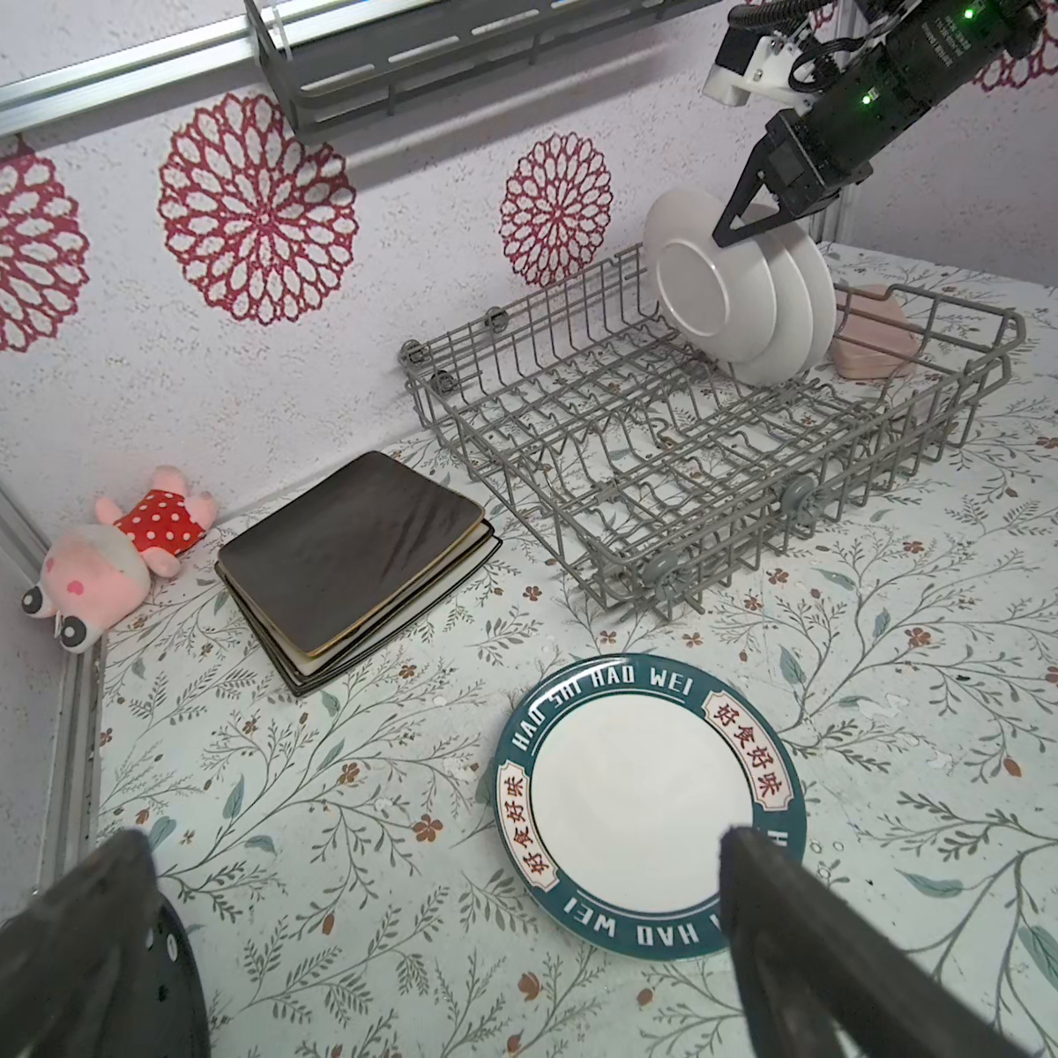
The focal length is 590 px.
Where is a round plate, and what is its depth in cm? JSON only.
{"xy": [637, 758], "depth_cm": 38.9}
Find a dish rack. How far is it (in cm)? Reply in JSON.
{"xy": [666, 472], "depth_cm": 59.3}
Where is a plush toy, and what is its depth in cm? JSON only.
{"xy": [102, 563], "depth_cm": 60.6}
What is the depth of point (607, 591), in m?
0.480
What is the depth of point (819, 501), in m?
0.516
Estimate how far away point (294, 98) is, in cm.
50.6
